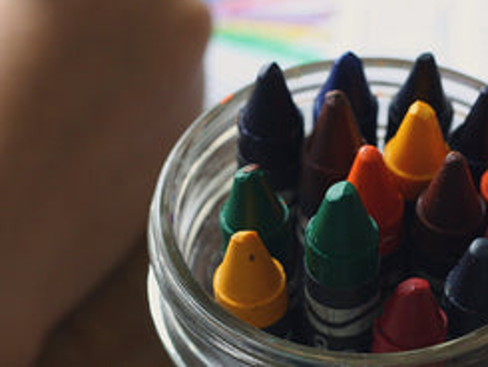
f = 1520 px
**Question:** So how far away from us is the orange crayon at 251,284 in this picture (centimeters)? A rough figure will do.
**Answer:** ~22 centimeters

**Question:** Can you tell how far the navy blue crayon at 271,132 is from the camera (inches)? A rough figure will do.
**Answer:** ~9 inches

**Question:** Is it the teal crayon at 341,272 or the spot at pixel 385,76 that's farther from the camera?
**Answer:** The spot at pixel 385,76

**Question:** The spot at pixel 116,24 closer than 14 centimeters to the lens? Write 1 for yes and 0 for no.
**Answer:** 0

